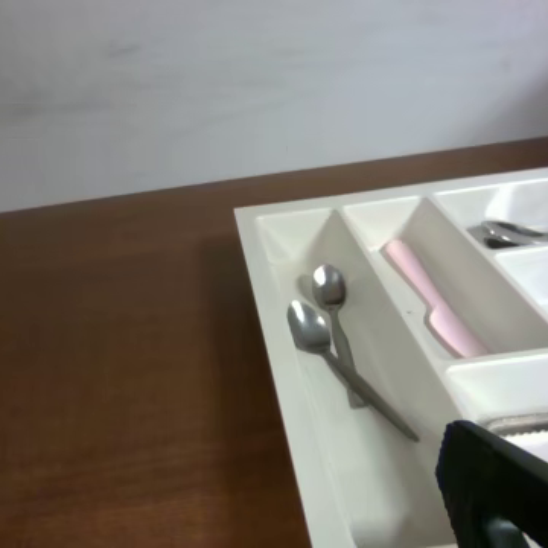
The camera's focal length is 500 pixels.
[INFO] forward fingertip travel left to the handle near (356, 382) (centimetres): 19.7
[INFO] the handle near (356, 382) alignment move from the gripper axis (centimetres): right 10.0, down 14.0
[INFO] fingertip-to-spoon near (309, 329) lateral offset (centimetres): right 7.5
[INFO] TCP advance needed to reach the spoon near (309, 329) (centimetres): 23.9
